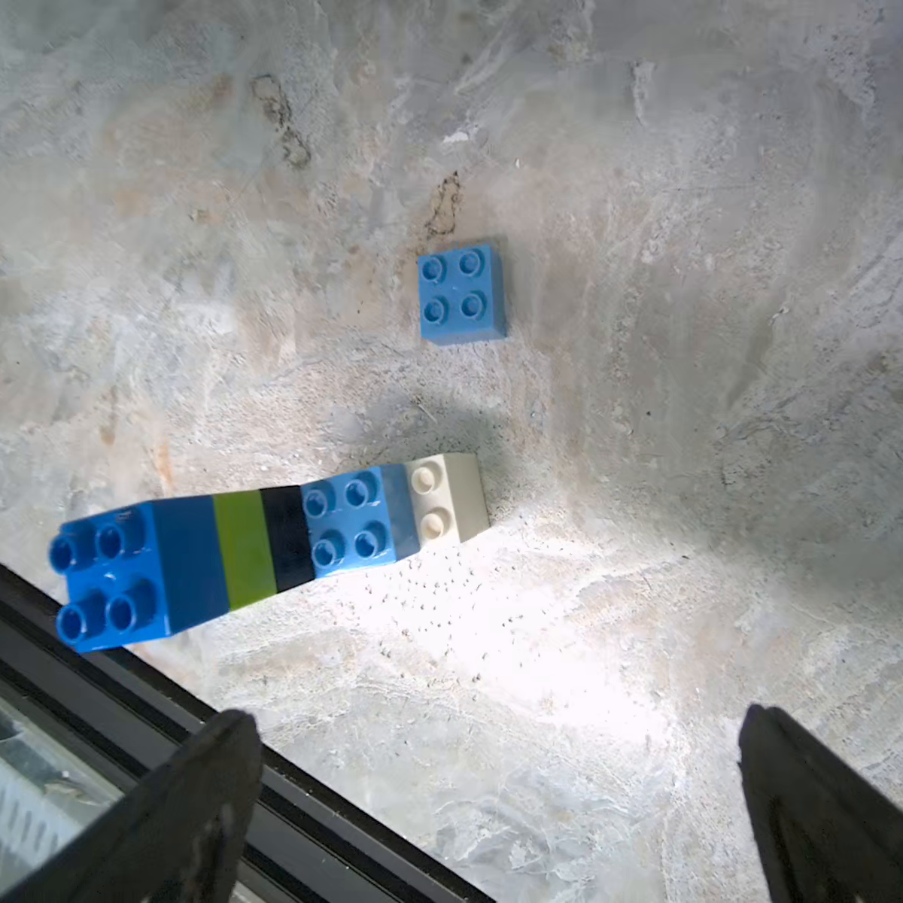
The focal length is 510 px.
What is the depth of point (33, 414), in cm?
28.5
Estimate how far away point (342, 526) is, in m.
0.179
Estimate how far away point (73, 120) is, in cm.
27.6
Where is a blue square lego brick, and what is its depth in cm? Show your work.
Position in the image: (459, 277)
Edges: (419, 299), (503, 290)
Size in pixels = √((503 - 419)² + (299 - 290)²) = 84 px
Physical size ≈ 3.4 cm
Depth = focal length × physical size / size in pixels = 510 × 3.4 / 84 = 20.6 cm
